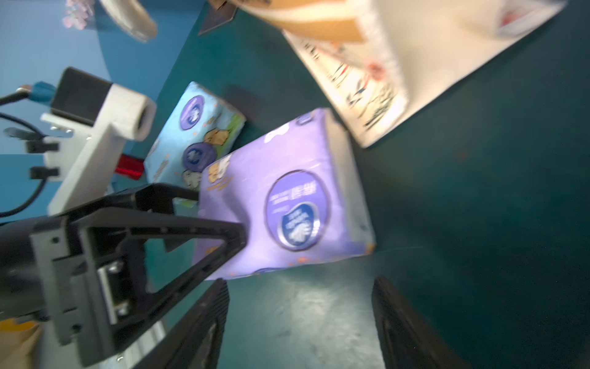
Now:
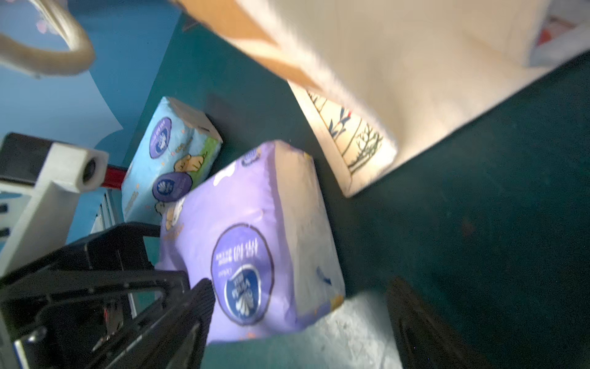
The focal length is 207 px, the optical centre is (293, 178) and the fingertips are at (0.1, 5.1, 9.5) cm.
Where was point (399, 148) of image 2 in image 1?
[410, 102]
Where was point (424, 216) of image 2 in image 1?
[429, 152]
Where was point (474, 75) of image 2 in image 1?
[461, 48]
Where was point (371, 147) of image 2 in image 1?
[384, 106]
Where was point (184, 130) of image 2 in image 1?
[216, 105]
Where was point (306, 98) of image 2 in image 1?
[325, 79]
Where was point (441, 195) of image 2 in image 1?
[440, 136]
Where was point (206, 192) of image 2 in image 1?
[257, 148]
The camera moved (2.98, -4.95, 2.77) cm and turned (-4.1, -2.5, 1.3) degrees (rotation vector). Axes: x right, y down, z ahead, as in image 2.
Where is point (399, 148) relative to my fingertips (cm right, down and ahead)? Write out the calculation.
Same point in image 1: (410, 102)
Lens distortion: small, but non-square pixels can throw off triangulation
Depth by eye ≈ 12.4 cm
Right of the camera ≈ 6.3 cm
Down from the camera ≈ -1.6 cm
From the fingertips = (right, down, depth) − fingertips = (6.3, -1.6, 12.4) − (0.1, 5.1, 9.5) = (6.2, -6.7, 2.9) cm
If I closed now, would that point be between the fingertips? no
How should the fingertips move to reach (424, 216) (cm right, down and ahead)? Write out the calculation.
Same point in image 1: (429, 152)
Lens distortion: small
Without the rotation = (429, 152) rotated by (4.1, 2.5, -1.3) degrees = (443, 132)
Disparity in y = 132 − 216 = -84 px
Pixels from centre = 132 − 178 = -46 px
Depth = (focal length × move down − pixels from centre × move ahead) / disparity = (207 × (-4.95) − (-46) × 2.77) / (-84) = (-1024.65 − (-127.42)) / (-84) = -897.23 / (-84) = 10.7 cm
Right of the camera = (x − centre x) × depth / focal length = (424 − 293) × 10.7 / 207 = 6.8 cm
Down from the camera = (y − centre y) × depth / focal length = (216 − 178) × 10.7 / 207 = 2.0 cm
From the fingertips = (right, down, depth) − fingertips = (6.8, 2.0, 10.7) − (0.1, 5.1, 9.5) = (6.7, -3.1, 1.2) cm
If I closed now, would that point be between the fingertips? no
